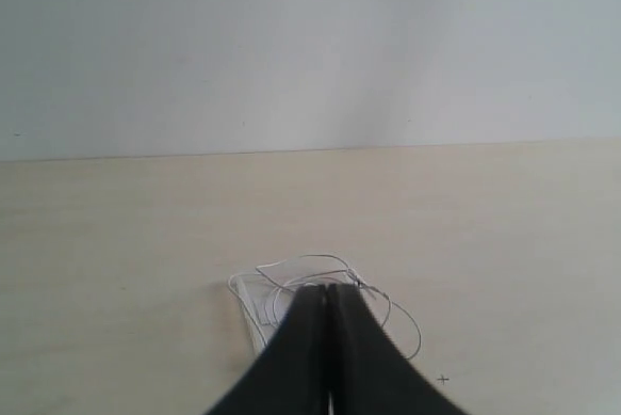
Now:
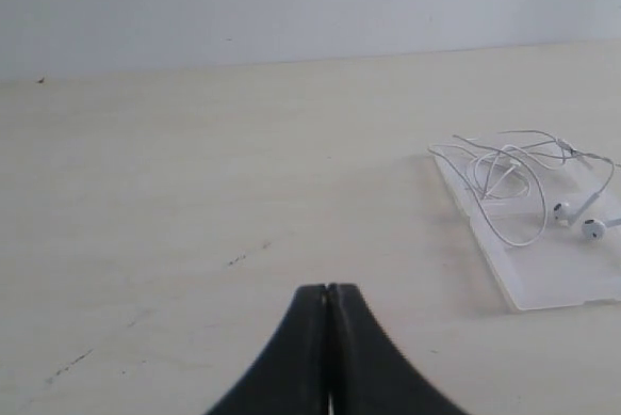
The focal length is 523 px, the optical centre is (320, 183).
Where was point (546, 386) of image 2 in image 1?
out of view
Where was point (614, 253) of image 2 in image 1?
hidden
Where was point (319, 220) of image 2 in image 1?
[101, 379]
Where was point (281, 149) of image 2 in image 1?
[67, 281]
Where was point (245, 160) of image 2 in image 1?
[20, 297]
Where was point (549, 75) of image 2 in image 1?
[348, 188]
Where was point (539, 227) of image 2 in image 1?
hidden
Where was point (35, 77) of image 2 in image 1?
out of view
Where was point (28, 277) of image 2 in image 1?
out of view
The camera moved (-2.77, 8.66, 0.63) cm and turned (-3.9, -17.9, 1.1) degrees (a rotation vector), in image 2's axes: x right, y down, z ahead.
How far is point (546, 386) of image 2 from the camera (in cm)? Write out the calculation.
Same point in image 1: out of view, so can't triangulate
Depth by eye ≈ 29.4 cm
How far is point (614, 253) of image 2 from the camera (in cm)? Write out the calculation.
Same point in image 1: hidden, so can't triangulate
Depth by eye ≈ 37.7 cm
